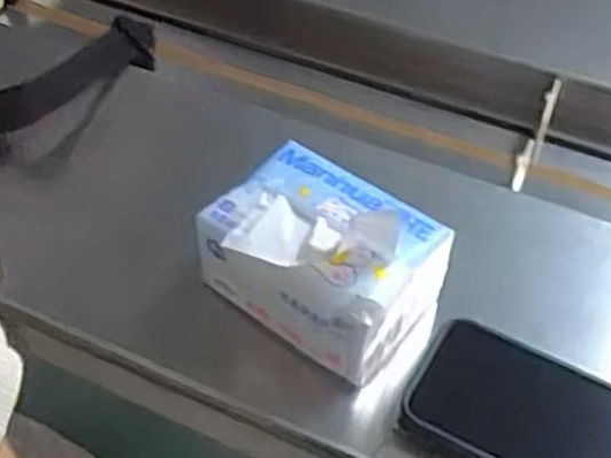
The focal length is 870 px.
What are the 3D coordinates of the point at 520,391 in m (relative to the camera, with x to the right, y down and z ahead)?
(0.125, 0.094, 0.506)

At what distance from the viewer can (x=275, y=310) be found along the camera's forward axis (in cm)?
49.0

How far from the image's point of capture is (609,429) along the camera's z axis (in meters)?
0.484

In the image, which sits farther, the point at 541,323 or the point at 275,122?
the point at 275,122

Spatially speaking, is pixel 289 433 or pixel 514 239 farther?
pixel 514 239

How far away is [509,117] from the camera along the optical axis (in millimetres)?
716

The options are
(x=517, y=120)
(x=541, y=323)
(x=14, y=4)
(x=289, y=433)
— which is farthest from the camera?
(x=14, y=4)

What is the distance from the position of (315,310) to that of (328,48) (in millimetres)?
365

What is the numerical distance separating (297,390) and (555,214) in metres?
0.214

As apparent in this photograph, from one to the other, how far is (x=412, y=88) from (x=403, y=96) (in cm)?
1.3

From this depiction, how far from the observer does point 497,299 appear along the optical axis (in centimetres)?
52.0

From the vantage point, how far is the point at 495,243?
21.64 inches

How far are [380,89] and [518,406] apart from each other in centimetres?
32.9

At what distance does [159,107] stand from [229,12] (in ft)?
0.612

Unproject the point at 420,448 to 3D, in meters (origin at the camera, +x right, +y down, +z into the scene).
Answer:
(0.061, 0.117, 0.463)

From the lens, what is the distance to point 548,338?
508mm

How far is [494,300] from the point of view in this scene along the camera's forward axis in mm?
519

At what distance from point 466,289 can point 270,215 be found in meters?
0.129

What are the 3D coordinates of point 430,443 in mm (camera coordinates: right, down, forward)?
(67, 114, 462)

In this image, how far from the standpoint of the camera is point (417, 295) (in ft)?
1.566

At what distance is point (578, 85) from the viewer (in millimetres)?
697

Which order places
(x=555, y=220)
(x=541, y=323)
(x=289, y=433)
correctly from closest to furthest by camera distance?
(x=289, y=433) → (x=541, y=323) → (x=555, y=220)

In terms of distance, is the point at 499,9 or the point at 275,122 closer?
the point at 275,122
